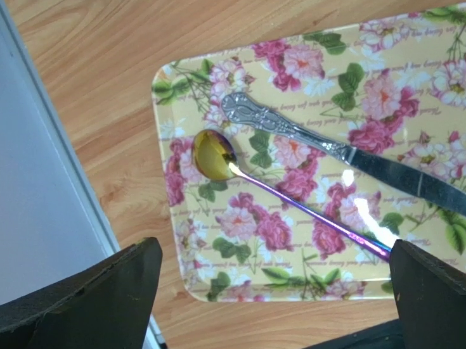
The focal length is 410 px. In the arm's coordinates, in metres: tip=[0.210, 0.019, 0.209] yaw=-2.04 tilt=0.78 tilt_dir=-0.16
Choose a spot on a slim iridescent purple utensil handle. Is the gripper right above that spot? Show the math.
Slim iridescent purple utensil handle: at (371, 245)
Going straight down, the gripper lands at: (346, 190)
Offset right in the picture ≈ 0.022 m
Offset up in the picture ≈ -0.045 m
Picture right, in the arm's axes = (cos(yaw), sin(yaw)) = (cos(-2.04), sin(-2.04)) = (-0.452, -0.892)
Picture up, in the arm's axes = (-sin(yaw), cos(yaw)) = (0.892, -0.452)
Move = offset right × picture right + offset up × picture up = 0.022 × (-0.452, -0.892) + (-0.045) × (0.892, -0.452) = (-0.050, 0.001) m
Target = tip + move = (0.210, 0.019) + (-0.050, 0.001) = (0.160, 0.020) m
Length of the move = √((-0.050)² + 0.001²) = 0.050 m
Lined up (within 0.02 m)? 0.050 ≥ 0.02, so no
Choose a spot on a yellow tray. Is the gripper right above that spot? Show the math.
Yellow tray: at (411, 85)
Going straight down, the gripper lands at: (346, 190)
Offset right in the picture ≈ 0.046 m
Offset up in the picture ≈ 0.083 m
Picture right, in the arm's axes = (cos(yaw), sin(yaw)) = (cos(-2.04), sin(-2.04)) = (-0.452, -0.892)
Picture up, in the arm's axes = (-sin(yaw), cos(yaw)) = (0.892, -0.452)
Move = offset right × picture right + offset up × picture up = 0.046 × (-0.452, -0.892) + 0.083 × (0.892, -0.452) = (0.053, -0.079) m
Target = tip + move = (0.210, 0.019) + (0.053, -0.079) = (0.263, -0.060) m
Length of the move = √(0.053² + (-0.079)²) = 0.095 m
Lined up (within 0.02 m)? 0.095 ≥ 0.02, so no
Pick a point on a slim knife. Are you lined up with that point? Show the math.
Slim knife: at (411, 180)
Going straight down, the gripper lands at: (346, 190)
Offset right in the picture ≈ 0.050 m
Offset up in the picture ≈ 0.010 m
Picture right, in the arm's axes = (cos(yaw), sin(yaw)) = (cos(-2.04), sin(-2.04)) = (-0.452, -0.892)
Picture up, in the arm's axes = (-sin(yaw), cos(yaw)) = (0.892, -0.452)
Move = offset right × picture right + offset up × picture up = 0.050 × (-0.452, -0.892) + 0.010 × (0.892, -0.452) = (-0.014, -0.049) m
Target = tip + move = (0.210, 0.019) + (-0.014, -0.049) = (0.196, -0.030) m
Length of the move = √((-0.014)² + (-0.049)²) = 0.051 m
Lined up (within 0.02 m)? 0.051 ≥ 0.02, so no
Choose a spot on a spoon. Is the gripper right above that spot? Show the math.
Spoon: at (213, 152)
Going straight down, the gripper lands at: (346, 190)
Offset right in the picture ≈ -0.112 m
Offset up in the picture ≈ 0.029 m
Picture right, in the arm's axes = (cos(yaw), sin(yaw)) = (cos(-2.04), sin(-2.04)) = (-0.452, -0.892)
Picture up, in the arm's axes = (-sin(yaw), cos(yaw)) = (0.892, -0.452)
Move = offset right × picture right + offset up × picture up = -0.112 × (-0.452, -0.892) + 0.029 × (0.892, -0.452) = (0.076, 0.087) m
Target = tip + move = (0.210, 0.019) + (0.076, 0.087) = (0.286, 0.106) m
Length of the move = √(0.076² + 0.087²) = 0.116 m
Lined up (within 0.02 m)? 0.116 ≥ 0.02, so no
